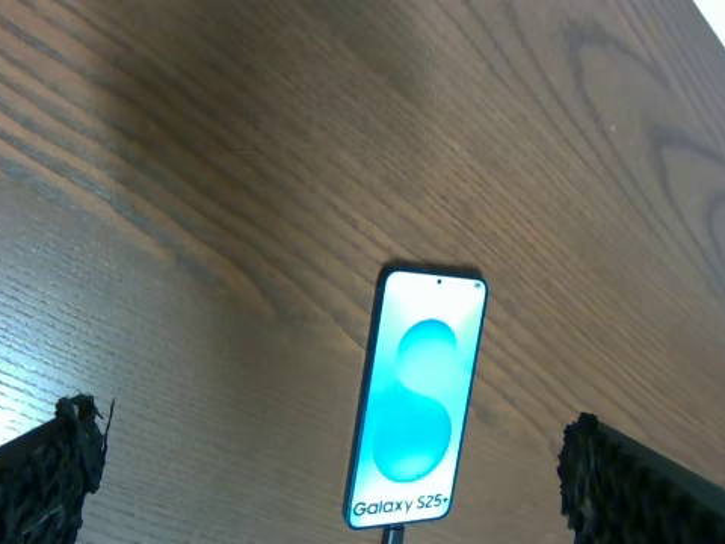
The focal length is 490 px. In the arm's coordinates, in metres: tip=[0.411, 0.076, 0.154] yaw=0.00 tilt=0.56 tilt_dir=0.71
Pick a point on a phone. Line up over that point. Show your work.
Phone: pixel (429, 299)
Spot straight below the gripper: (186, 310)
Error right in the picture ~ 0.137 m
Error up in the picture ~ -0.001 m
Picture right, in the arm's axes = (cos(yaw), sin(yaw)) = (cos(0.00), sin(0.00)) = (1.000, 0.000)
Picture up, in the arm's axes = (-sin(yaw), cos(yaw)) = (0.000, 1.000)
Move = error right * picture right + error up * picture up = 0.137 * (1.000, 0.000) + (-0.001) * (0.000, 1.000) = (0.137, -0.001) m
New position = tip + move = (0.411, 0.076) + (0.137, -0.001) = (0.548, 0.075) m
Length of the move = sqrt(0.137**2 + (-0.001)**2) = 0.137 m
Lined up already (within 0.02 m)? 0.137 >= 0.02, so no
